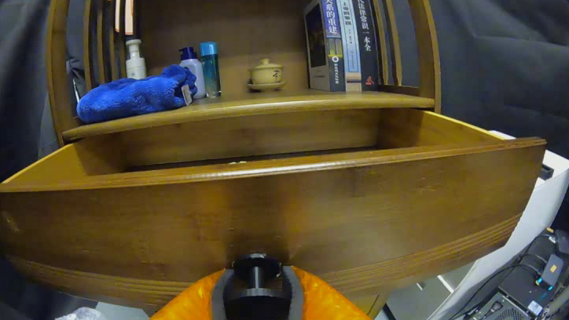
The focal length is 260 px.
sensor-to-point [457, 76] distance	38.8 inches
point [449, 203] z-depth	6.2 inches
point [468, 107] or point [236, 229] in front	Point [236, 229]
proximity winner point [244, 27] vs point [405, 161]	Point [405, 161]
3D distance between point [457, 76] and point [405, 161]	49.2 inches
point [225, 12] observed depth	22.0 inches
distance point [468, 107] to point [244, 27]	43.7 inches
